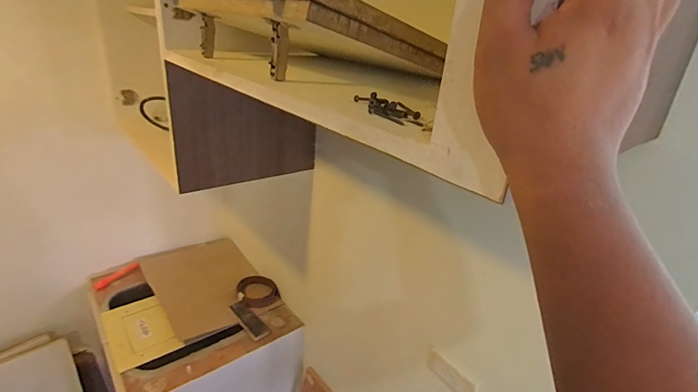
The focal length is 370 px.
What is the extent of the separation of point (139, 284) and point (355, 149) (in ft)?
3.693

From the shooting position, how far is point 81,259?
58.12 inches

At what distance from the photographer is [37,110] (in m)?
1.184

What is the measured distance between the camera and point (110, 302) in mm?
1431

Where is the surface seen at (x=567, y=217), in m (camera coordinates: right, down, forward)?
(0.106, 0.010, 0.182)

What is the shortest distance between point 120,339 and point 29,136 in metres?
0.725

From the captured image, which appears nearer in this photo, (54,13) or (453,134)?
(453,134)

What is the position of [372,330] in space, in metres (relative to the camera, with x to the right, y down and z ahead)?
(0.078, 0.444, 1.237)

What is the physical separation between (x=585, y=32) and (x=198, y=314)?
1.426 meters

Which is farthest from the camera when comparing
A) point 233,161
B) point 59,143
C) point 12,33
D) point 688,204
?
point 59,143

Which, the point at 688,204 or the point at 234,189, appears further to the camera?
the point at 234,189

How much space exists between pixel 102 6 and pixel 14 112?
0.421 metres

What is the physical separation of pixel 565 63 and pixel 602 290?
4.19 inches

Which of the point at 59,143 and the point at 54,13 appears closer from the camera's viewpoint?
the point at 54,13

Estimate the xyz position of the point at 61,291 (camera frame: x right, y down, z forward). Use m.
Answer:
(-1.120, 0.371, 1.457)

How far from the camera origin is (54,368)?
146.5 cm

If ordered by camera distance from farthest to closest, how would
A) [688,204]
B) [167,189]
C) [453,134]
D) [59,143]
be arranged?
[167,189] > [59,143] > [688,204] > [453,134]

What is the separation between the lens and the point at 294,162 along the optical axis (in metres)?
1.044

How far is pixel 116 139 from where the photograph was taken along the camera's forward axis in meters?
1.379

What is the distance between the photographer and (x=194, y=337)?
1246 mm

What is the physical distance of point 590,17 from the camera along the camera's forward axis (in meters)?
0.167

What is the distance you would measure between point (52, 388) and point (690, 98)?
2083mm

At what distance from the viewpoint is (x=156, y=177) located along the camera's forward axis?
153.4 centimetres
